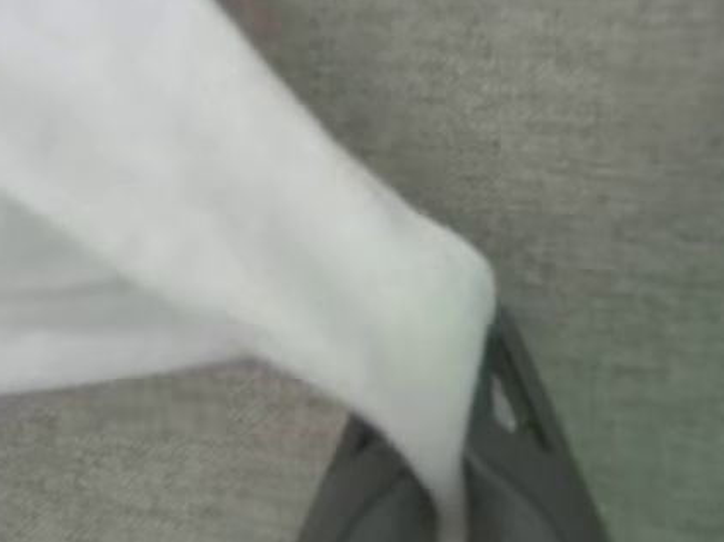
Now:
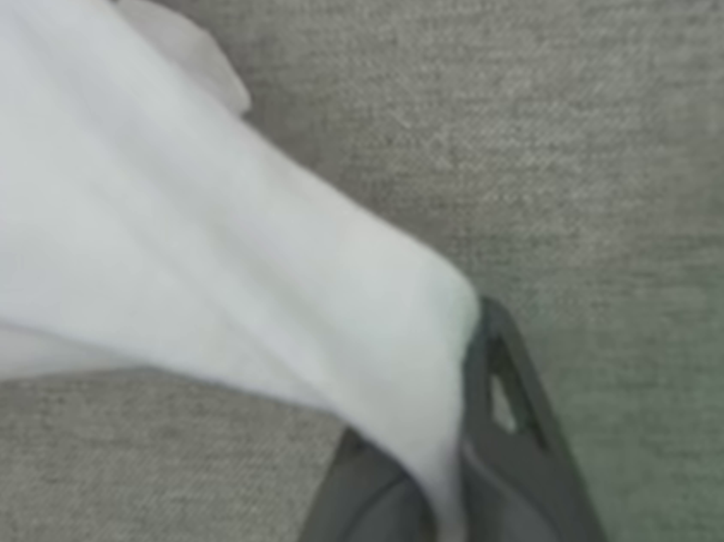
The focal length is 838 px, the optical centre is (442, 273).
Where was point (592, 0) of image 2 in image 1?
[714, 133]
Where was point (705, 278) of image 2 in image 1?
out of view
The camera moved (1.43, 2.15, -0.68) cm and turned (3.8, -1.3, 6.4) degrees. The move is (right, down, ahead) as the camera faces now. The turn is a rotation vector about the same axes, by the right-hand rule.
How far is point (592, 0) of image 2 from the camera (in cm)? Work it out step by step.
Match in image 1: (714, 133)
Lens distortion: small
With the camera's turn undone = (714, 133) rotated by (-3.8, 1.3, -6.4) degrees = (718, 158)
Disparity in y = 158 - 0 = 158 px
Pixels from centre = 158 - 273 = -115 px
Depth = (focal length * move down - pixels from centre * move ahead) / disparity = (838 * 2.15 - (-115) * (-0.68)) / 158 = (1801.7 - 78.2) / 158 = 1723.5 / 158 = 10.9 cm
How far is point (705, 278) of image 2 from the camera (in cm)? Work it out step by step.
Match in image 1: out of view, so can't triangulate
Depth by eye ~ 10.9 cm
